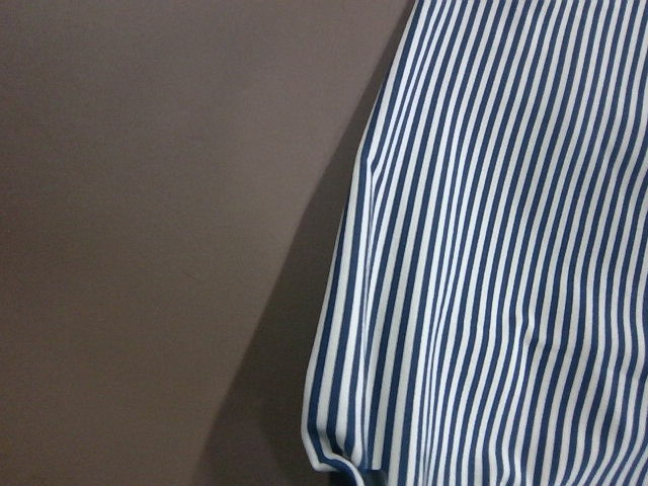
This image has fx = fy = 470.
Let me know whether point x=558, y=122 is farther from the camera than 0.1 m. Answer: yes
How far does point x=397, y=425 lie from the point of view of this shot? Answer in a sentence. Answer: In this image, the depth of point x=397, y=425 is roughly 0.206 m.
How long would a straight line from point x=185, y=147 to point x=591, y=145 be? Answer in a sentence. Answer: Taking depth into account, point x=185, y=147 and point x=591, y=145 are 0.201 m apart.
